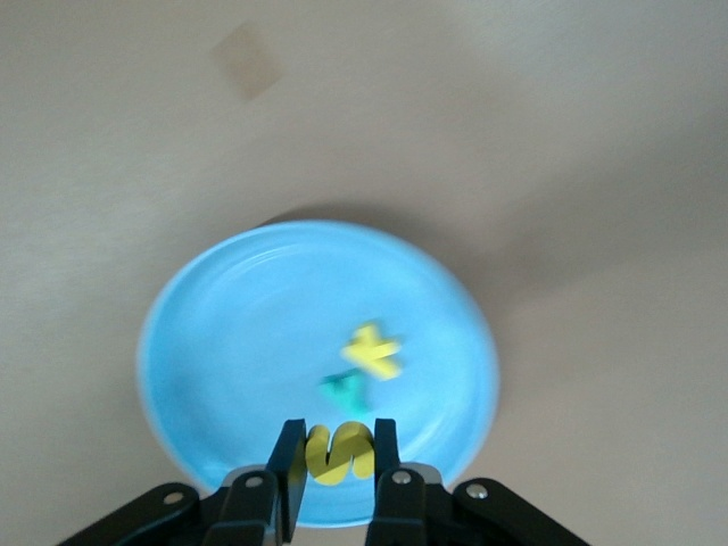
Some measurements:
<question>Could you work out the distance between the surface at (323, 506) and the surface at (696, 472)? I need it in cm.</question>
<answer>24.4</answer>
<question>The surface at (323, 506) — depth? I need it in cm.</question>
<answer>28.3</answer>
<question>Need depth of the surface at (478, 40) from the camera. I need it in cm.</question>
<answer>20.8</answer>
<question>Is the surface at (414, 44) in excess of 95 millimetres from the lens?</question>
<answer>Yes.</answer>
